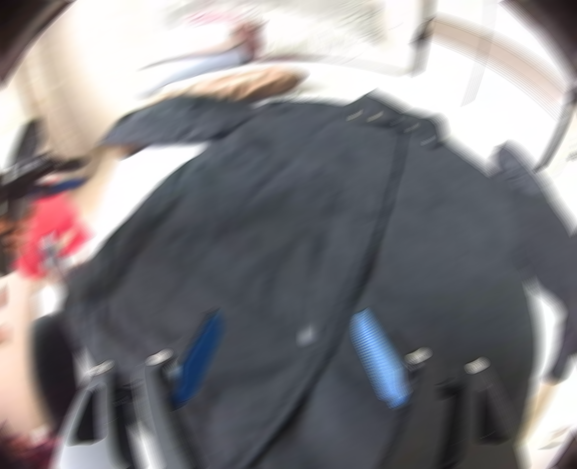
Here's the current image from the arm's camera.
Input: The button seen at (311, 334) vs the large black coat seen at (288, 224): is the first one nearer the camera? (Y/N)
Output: Y
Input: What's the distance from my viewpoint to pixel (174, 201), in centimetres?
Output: 26.1 centimeters
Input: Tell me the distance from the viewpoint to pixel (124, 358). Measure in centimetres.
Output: 16.8 centimeters
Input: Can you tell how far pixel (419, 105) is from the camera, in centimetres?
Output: 58.7 centimeters
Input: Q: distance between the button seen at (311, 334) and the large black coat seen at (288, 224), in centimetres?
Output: 12.2 centimeters
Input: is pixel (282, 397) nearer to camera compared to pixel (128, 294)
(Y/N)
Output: Y
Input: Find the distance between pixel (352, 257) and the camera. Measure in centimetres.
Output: 23.1 centimeters
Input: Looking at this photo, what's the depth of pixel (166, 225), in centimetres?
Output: 24.3 centimeters
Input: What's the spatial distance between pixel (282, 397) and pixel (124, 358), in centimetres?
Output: 16.8 centimeters
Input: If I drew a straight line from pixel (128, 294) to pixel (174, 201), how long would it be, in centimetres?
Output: 13.2 centimeters
